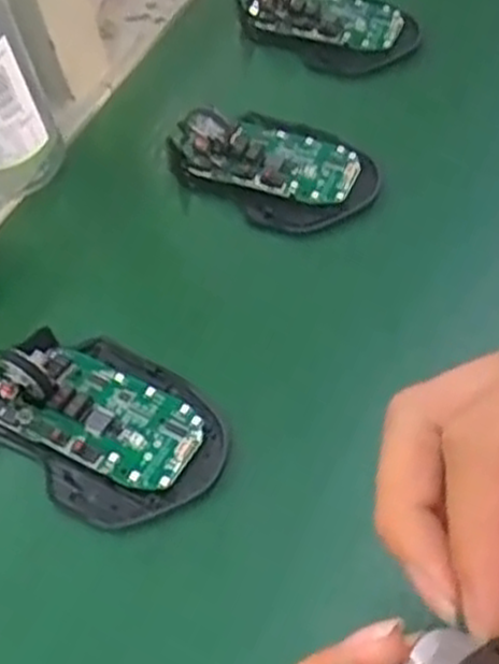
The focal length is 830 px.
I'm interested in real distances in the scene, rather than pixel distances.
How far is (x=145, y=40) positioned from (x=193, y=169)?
131 mm

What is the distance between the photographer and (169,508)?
35.8cm

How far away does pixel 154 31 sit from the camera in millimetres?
544

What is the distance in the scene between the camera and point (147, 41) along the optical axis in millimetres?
542

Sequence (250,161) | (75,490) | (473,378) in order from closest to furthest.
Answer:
(473,378) < (75,490) < (250,161)

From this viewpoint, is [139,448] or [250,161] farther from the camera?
[250,161]

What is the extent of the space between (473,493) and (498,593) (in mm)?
23

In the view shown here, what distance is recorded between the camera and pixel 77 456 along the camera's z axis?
368mm

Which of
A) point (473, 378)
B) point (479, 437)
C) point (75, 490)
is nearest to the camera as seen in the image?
point (479, 437)

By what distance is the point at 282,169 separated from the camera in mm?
454

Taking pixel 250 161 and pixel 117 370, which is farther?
pixel 250 161

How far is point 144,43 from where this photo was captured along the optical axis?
1.772 feet

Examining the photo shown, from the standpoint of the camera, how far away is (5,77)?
415mm

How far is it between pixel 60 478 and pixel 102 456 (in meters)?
0.021

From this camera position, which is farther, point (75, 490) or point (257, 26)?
point (257, 26)

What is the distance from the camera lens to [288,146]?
0.464 metres

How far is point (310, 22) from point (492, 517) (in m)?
0.410

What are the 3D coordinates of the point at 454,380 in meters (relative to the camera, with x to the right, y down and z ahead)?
(0.052, 0.013, 0.207)

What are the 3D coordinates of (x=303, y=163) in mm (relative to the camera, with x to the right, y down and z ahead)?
(31, -91, 455)

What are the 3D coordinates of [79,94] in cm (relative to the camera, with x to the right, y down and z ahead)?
(-9.7, -13.8, 50.6)

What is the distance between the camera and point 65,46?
0.483 meters

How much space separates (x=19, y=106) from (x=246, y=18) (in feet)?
0.567

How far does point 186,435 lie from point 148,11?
313 millimetres
